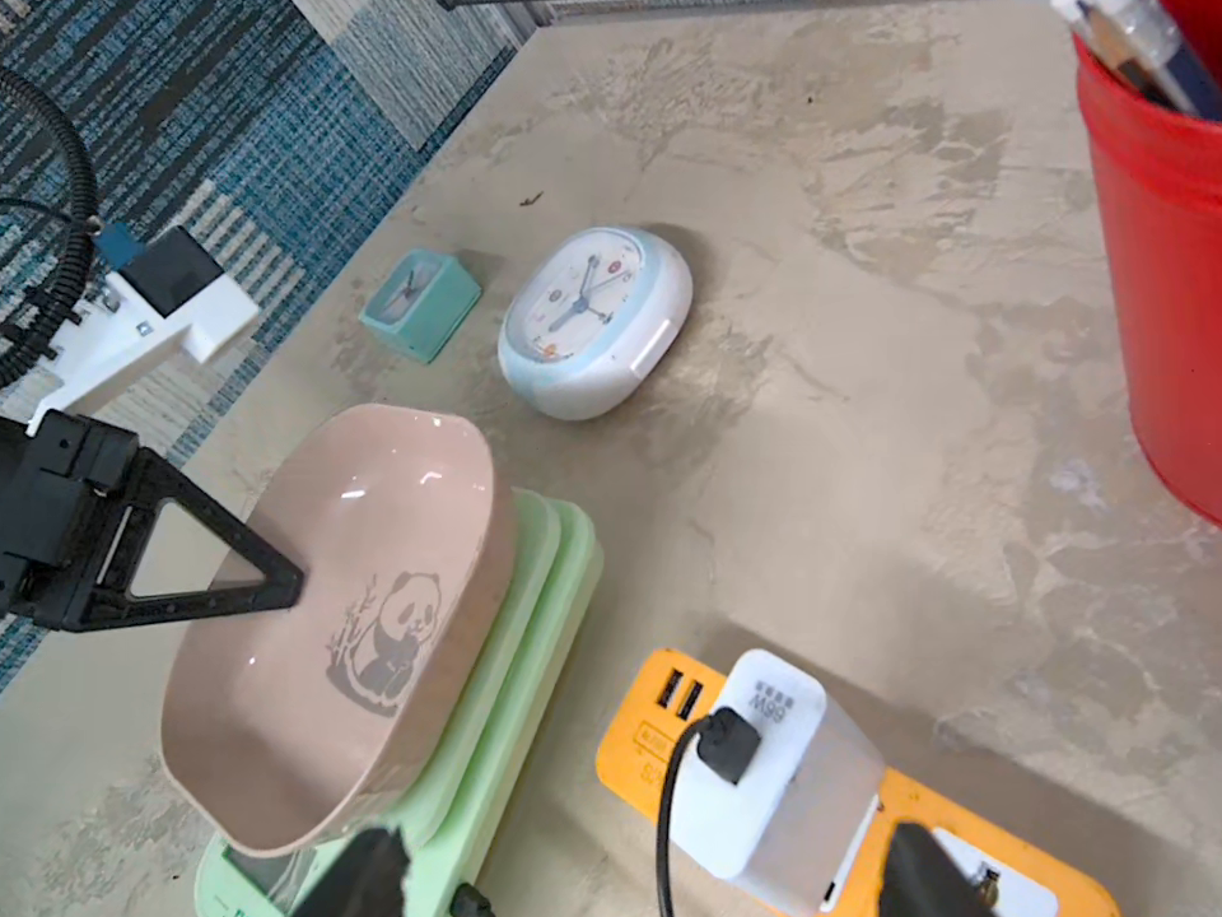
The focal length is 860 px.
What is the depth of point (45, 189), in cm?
60.4
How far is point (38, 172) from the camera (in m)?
0.600
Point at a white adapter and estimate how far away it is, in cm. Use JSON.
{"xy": [770, 833], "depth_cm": 21.1}
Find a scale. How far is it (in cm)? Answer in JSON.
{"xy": [447, 817], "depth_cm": 29.0}
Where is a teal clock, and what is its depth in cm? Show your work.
Position in the image: (414, 313)
Endpoints: (388, 347), (454, 258)
Apparent span = sqrt((454 - 388)^2 + (347 - 258)^2) = 111 px
Physical span ≈ 6.6 cm
Distance from the camera = focal length * physical span / apparent span = 860 * 6.6 / 111 = 51.1 cm
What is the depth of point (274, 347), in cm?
73.0
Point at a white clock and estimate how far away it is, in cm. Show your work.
Position in the image: (592, 324)
Endpoints: (522, 398), (667, 242)
Apparent span = sqrt((667 - 522)^2 + (398 - 242)^2) = 213 px
Physical span ≈ 10.4 cm
Distance from the camera = focal length * physical span / apparent span = 860 * 10.4 / 213 = 42.0 cm
